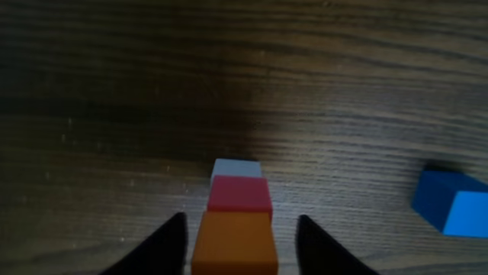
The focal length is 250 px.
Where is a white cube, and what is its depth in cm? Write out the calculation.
Pixel: (235, 168)
Edge pixels: (211, 171), (260, 164)
Apparent size = √((260 - 211)² + (171 - 164)²) = 49 px
Actual size ≈ 2.9 cm
Distance from the camera = focal length · actual size / apparent size = 250 · 2.9 / 49 = 14.8 cm
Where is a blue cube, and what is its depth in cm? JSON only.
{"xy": [451, 202], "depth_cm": 12.5}
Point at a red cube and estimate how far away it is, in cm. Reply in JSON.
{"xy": [239, 195], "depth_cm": 10.0}
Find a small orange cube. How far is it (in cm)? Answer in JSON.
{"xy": [233, 244], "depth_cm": 7.5}
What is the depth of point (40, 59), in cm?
13.0
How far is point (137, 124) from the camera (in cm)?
13.9
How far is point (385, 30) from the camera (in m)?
0.126
